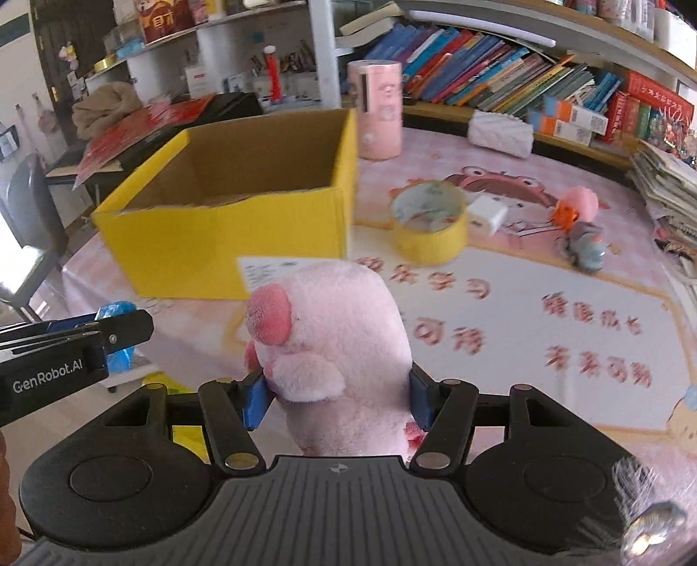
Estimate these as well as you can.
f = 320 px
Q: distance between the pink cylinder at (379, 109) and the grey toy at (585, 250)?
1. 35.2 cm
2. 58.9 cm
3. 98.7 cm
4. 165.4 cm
1. 35.2 cm
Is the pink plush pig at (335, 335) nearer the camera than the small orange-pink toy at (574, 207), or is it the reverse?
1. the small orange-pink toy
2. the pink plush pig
2. the pink plush pig
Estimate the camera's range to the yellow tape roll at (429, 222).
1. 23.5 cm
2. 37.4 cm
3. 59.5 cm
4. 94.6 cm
2. 37.4 cm
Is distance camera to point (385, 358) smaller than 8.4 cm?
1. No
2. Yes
1. No
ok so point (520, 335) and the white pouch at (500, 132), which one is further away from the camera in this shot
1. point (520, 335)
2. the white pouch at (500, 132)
2. the white pouch at (500, 132)
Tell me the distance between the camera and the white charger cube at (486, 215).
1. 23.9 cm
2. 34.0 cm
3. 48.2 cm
2. 34.0 cm
